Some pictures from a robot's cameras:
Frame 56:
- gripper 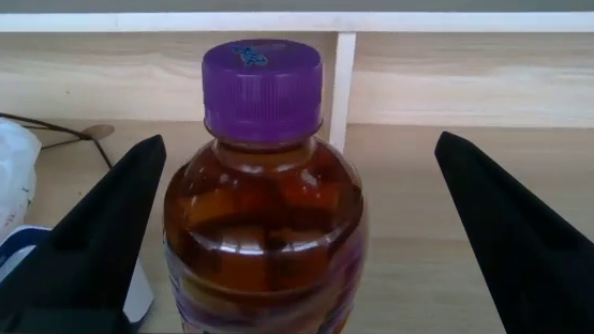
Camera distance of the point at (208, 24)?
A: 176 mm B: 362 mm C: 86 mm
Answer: B
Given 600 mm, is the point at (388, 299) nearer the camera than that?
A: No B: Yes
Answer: B
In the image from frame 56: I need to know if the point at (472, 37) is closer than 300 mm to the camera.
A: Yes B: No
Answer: B
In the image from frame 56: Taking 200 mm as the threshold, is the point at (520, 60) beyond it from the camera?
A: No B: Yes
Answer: B
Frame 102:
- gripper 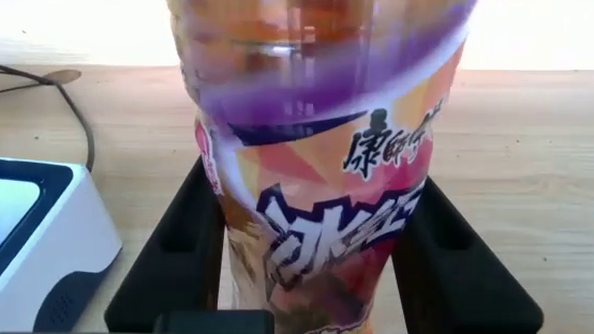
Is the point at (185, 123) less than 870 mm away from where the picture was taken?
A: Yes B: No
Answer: A
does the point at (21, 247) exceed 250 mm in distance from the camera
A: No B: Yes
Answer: A
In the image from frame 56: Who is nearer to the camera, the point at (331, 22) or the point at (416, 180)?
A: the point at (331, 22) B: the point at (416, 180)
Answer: A
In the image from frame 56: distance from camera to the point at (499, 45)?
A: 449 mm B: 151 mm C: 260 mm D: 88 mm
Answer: A
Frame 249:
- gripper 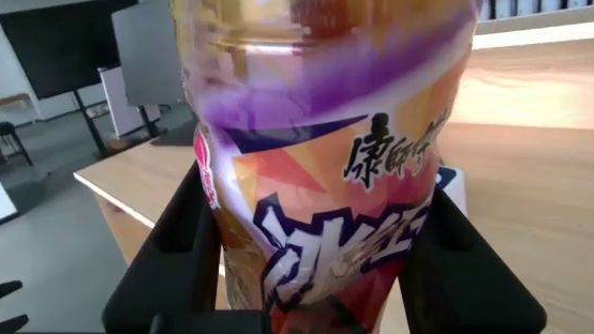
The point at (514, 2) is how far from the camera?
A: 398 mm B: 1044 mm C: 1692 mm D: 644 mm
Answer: C
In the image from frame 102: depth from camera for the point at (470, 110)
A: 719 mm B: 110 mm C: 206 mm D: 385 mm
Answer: D
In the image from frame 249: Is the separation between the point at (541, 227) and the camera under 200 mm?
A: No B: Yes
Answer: A
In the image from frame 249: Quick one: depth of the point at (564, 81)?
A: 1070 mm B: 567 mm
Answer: B
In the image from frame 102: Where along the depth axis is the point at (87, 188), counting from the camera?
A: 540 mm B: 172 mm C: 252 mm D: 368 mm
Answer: B
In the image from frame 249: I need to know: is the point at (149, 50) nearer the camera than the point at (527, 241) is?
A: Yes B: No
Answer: B
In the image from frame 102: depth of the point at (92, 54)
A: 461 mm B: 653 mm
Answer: A
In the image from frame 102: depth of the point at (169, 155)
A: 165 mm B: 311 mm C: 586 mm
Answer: B
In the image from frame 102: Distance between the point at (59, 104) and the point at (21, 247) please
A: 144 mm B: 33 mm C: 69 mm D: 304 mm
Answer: D
